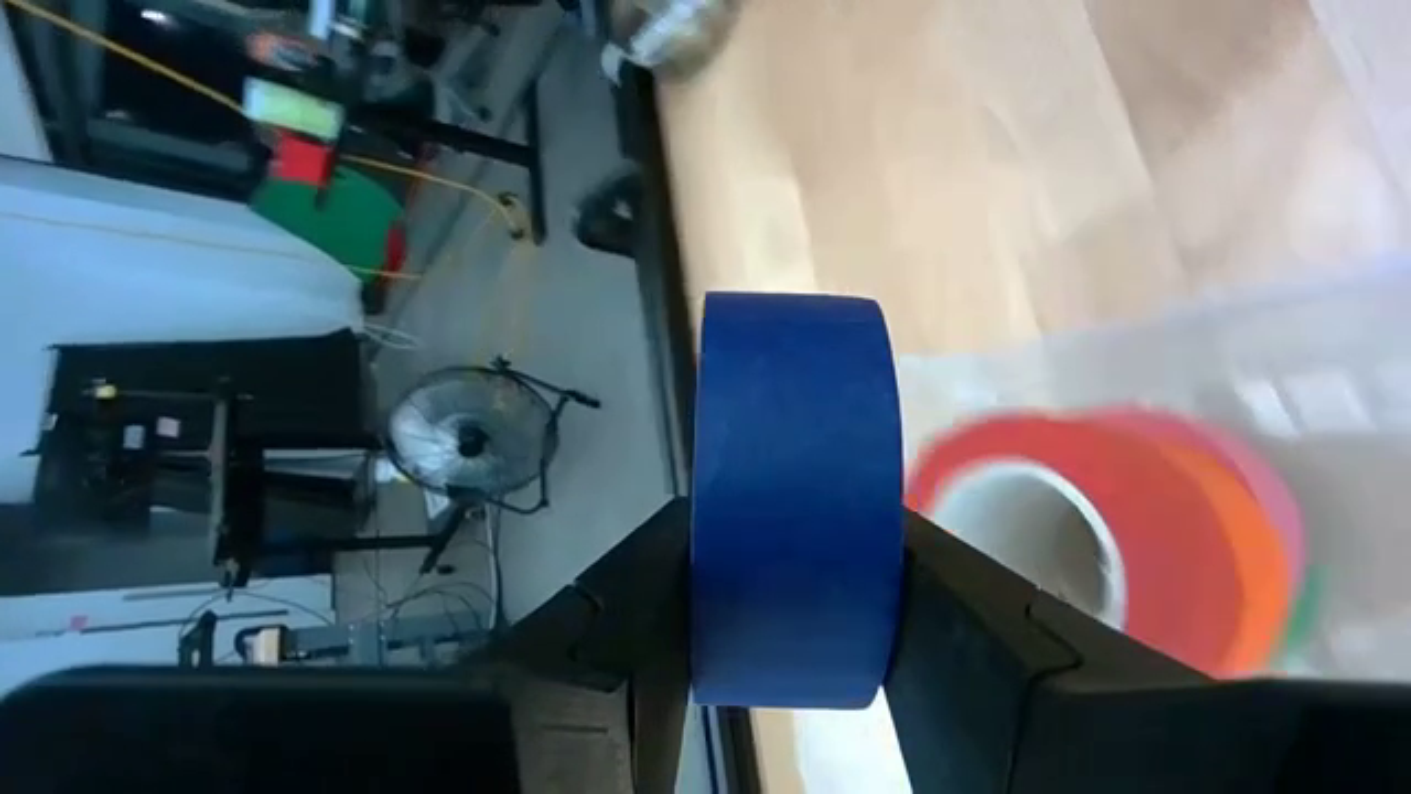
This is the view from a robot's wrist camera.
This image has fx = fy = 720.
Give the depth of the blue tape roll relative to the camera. Approximately 8.4 cm
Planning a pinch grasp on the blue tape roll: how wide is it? Approximately 2.4 cm
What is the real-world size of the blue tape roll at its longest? Approximately 5.6 cm
